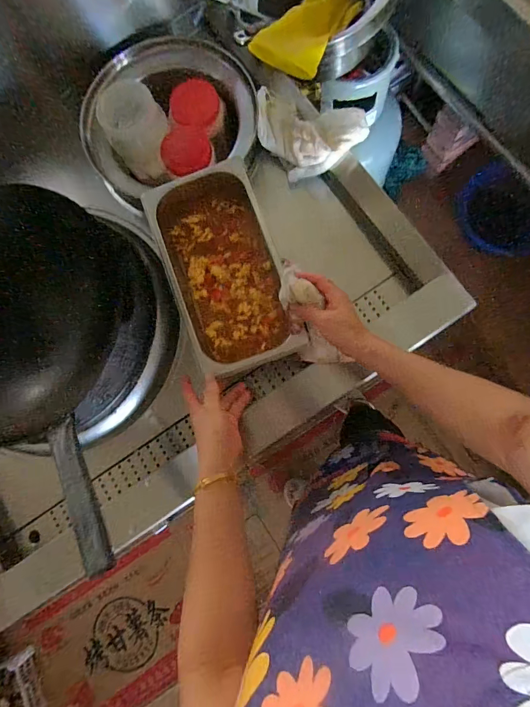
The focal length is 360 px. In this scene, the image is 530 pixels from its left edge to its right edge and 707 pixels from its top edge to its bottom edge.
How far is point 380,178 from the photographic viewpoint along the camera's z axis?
1.137 meters

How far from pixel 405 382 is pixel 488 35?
0.889 metres

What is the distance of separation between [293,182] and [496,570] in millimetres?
685

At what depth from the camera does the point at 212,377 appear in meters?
0.537

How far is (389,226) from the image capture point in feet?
2.046

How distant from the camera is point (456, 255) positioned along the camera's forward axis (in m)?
1.288

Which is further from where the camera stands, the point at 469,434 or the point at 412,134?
the point at 412,134

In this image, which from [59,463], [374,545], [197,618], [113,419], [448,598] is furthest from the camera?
[113,419]

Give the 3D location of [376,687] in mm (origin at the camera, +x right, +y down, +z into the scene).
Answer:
(59, 176, 192)

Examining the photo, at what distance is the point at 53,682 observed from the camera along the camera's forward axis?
1.310 meters

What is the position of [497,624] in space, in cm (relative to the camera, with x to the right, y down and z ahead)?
(11.3, 13.1, 17.6)

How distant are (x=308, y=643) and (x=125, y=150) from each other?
758 mm

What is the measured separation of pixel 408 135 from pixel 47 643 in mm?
2388

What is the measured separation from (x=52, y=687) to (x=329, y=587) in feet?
5.478

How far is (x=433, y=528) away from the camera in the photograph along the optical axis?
24.8cm

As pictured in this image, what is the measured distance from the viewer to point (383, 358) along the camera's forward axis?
0.484m

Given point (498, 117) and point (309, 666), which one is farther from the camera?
point (498, 117)

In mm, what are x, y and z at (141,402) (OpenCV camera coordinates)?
(-224, 88, 658)

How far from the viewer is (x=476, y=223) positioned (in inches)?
44.37

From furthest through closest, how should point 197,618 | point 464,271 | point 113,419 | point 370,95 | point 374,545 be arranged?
point 464,271 → point 370,95 → point 113,419 → point 197,618 → point 374,545

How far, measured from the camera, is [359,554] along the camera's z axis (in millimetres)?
277

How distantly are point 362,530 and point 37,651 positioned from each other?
5.513 feet

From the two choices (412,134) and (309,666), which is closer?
(309,666)
